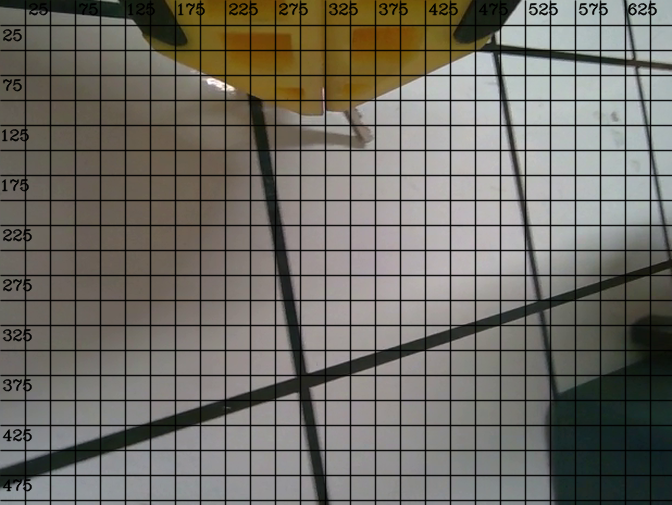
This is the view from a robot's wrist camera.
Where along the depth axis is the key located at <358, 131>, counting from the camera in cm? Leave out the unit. 13.2
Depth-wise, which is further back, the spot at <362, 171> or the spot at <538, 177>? spot at <538, 177>
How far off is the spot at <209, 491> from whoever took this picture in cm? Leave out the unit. 10.4
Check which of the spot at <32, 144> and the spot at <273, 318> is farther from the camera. spot at <273, 318>
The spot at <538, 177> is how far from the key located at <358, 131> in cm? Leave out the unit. 8.3
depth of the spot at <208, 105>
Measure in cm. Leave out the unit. 11.1
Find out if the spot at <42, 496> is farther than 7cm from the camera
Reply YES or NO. YES
